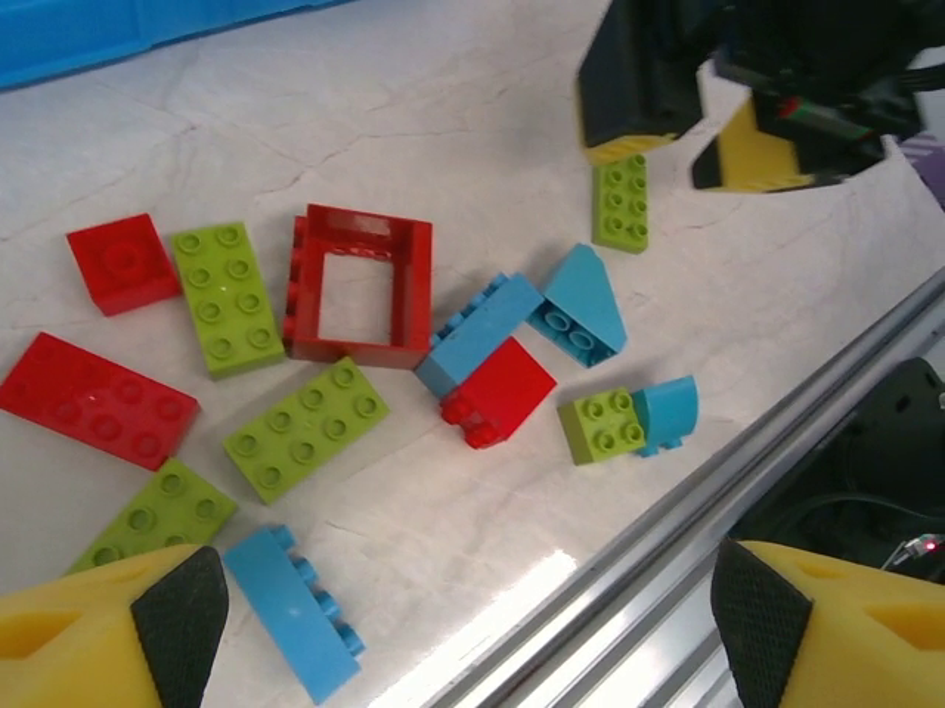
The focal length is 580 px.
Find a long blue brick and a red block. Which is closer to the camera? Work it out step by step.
Long blue brick: pixel (296, 612), depth ≈ 20.8 cm
Red block: pixel (498, 390), depth ≈ 25.8 cm
Depths: 20.8 < 25.8
Closer to the camera: long blue brick
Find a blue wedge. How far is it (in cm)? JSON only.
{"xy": [581, 301], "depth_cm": 28.4}
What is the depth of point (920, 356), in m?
0.40
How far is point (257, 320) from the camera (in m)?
0.25
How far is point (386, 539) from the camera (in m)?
0.26
